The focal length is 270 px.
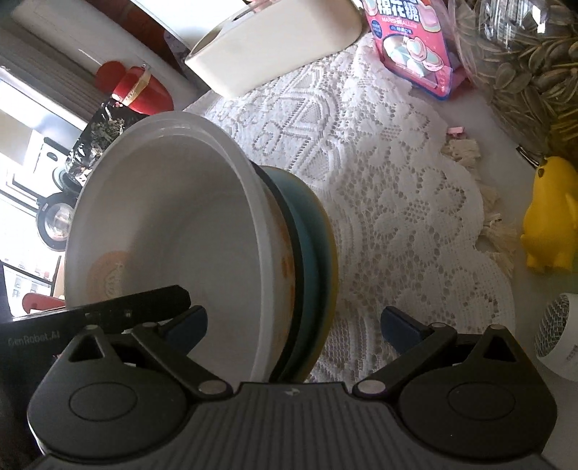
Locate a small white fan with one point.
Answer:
[556,336]

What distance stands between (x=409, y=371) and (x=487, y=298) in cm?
9.4

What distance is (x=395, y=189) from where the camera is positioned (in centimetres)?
17.6

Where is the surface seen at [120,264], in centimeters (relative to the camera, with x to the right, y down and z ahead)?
(-11.7, 1.4, 15.5)

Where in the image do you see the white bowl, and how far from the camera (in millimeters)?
(173,235), 147 millimeters

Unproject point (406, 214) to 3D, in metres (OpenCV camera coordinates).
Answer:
(0.074, -0.020, 0.165)

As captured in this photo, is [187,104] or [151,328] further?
[187,104]

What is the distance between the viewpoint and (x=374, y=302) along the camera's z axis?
6.23 inches

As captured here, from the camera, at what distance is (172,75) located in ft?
4.426

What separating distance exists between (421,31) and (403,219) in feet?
0.525

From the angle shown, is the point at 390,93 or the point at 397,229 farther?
the point at 390,93

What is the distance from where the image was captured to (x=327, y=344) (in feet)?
0.541

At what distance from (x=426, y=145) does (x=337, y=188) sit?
0.252 feet

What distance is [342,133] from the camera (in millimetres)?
221

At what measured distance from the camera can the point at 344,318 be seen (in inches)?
6.53

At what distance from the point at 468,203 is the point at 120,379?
0.186 meters

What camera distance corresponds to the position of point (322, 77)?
0.265 metres

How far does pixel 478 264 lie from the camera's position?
126mm

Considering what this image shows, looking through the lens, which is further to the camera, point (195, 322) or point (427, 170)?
point (427, 170)

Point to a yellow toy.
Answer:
[549,217]
